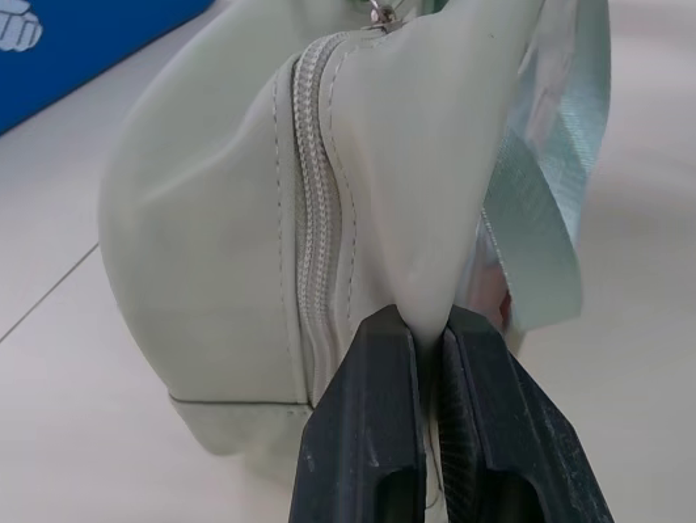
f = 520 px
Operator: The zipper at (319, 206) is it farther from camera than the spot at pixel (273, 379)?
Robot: no
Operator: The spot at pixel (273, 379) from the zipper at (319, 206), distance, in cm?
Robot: approx. 4.7 cm
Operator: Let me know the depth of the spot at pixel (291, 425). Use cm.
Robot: approx. 12.9 cm
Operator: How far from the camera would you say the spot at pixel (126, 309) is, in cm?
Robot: approx. 12.4 cm
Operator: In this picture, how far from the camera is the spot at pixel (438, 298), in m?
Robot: approx. 0.081 m
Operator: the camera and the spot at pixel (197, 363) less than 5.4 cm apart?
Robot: no
